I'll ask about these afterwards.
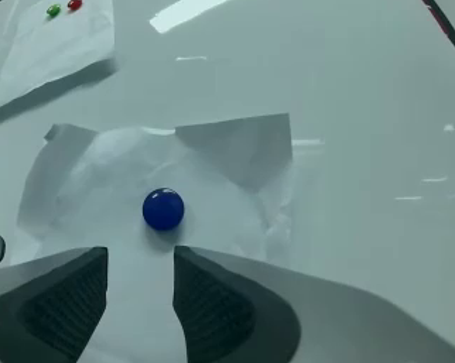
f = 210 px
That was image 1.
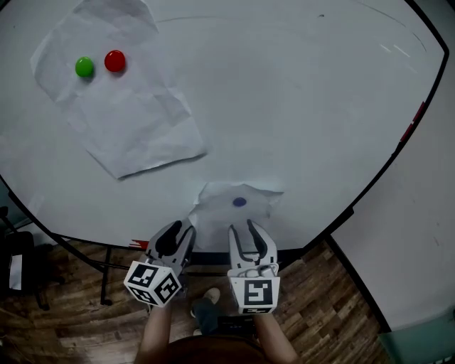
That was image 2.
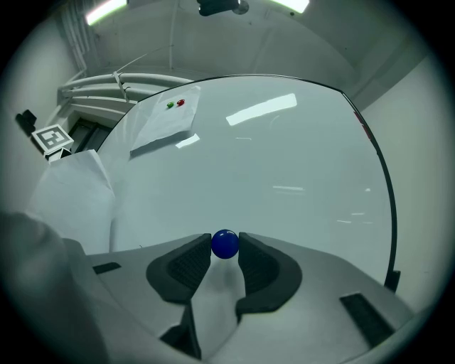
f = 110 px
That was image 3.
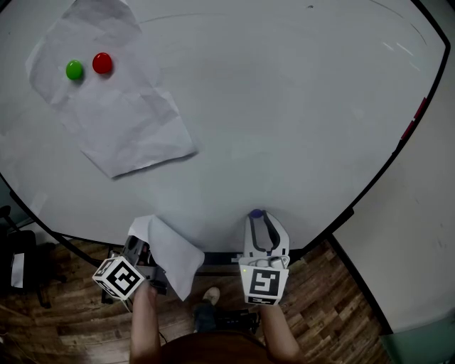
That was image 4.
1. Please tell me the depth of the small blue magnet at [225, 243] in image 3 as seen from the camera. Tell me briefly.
Estimated at 94 millimetres.
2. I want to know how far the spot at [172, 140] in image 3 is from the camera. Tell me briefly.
220 millimetres.
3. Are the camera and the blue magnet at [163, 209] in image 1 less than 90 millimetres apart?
Nope.
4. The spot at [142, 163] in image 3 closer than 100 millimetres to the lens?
Nope.
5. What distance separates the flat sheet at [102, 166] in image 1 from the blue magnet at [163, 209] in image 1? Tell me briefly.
65 millimetres or so.
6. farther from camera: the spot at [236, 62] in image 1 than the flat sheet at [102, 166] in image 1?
Yep.
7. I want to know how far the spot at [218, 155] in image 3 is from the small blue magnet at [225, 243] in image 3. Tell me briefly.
Around 130 millimetres, point to point.
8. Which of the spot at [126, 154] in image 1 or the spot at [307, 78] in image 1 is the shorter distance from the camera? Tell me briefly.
Closer: the spot at [126, 154] in image 1
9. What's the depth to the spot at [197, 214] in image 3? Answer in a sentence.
Its depth is about 137 millimetres.
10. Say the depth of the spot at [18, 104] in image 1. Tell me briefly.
Estimated at 165 millimetres.
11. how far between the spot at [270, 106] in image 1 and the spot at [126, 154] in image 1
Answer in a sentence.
They're about 123 millimetres apart.
